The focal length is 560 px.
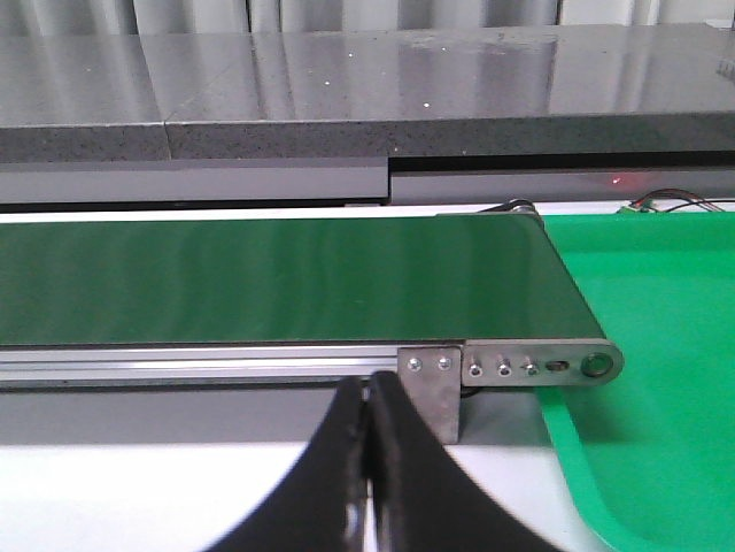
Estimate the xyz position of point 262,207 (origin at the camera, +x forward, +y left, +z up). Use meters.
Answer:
(0.619, 0.111, 0.060)

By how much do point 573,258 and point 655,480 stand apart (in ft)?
0.760

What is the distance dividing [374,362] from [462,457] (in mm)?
76

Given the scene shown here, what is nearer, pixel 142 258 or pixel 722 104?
pixel 142 258

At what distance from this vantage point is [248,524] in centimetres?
6.6

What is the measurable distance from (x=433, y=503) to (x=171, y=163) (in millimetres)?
576

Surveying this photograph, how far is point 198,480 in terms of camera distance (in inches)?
12.14

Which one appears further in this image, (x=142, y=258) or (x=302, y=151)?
(x=302, y=151)

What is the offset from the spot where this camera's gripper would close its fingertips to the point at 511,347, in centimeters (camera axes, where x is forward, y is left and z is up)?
(17.4, -7.3, -1.2)

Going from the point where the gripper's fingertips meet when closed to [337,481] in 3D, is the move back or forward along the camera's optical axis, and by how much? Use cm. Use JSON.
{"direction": "back", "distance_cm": 4.1}

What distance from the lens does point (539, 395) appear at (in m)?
0.316

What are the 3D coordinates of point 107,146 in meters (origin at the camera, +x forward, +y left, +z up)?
(0.571, 0.257, 0.116)

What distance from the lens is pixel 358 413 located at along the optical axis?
0.310 ft

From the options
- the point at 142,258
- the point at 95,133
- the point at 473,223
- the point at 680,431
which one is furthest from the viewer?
the point at 95,133

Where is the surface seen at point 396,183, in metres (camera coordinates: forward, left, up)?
(0.605, -0.035, 0.085)

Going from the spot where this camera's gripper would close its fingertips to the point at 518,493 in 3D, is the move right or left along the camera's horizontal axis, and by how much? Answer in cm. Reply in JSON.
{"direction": "right", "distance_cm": 7.7}

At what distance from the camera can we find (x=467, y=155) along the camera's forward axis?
0.569 meters

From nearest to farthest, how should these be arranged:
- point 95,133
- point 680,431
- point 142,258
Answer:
1. point 680,431
2. point 142,258
3. point 95,133

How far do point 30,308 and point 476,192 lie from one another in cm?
43.2

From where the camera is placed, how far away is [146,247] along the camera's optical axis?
1.283ft

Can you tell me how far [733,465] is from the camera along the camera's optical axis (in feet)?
0.990

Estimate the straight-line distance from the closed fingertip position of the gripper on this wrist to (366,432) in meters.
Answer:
0.028

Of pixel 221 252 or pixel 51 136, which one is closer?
pixel 221 252

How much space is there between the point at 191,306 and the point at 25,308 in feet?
0.315

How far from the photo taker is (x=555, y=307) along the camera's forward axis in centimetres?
31.6

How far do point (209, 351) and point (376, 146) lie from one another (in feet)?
1.073

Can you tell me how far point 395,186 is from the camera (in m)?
0.607
